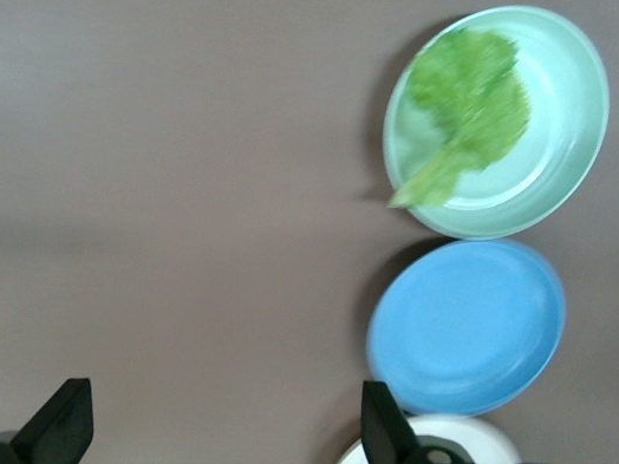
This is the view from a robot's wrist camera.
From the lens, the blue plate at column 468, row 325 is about 47.8 cm away.
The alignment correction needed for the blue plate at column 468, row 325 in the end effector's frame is 23.3 cm to the right and 6.2 cm down.
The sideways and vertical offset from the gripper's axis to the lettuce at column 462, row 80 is 18.8 cm to the right and 17.3 cm up.
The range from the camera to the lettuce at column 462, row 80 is 39.2 cm.
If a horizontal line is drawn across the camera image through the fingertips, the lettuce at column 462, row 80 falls above it.
